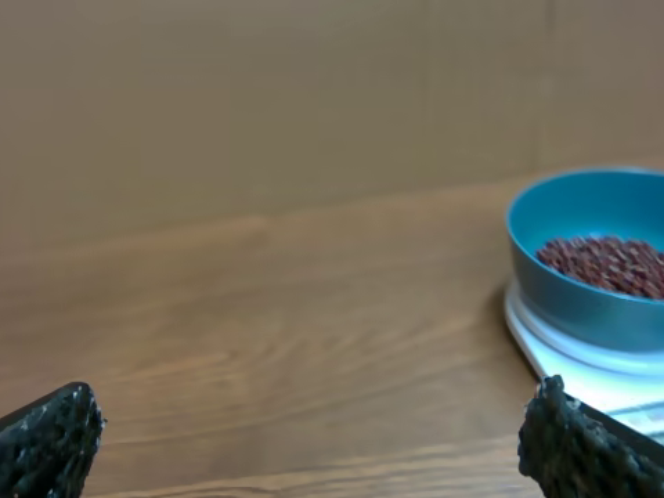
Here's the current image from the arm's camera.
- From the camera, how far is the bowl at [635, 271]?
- roughly 13.1 in
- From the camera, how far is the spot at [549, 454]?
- roughly 3.5 in
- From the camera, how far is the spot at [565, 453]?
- roughly 3.3 in
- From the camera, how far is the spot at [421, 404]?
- roughly 13.0 in
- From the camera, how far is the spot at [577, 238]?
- roughly 15.2 in
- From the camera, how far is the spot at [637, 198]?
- roughly 14.6 in
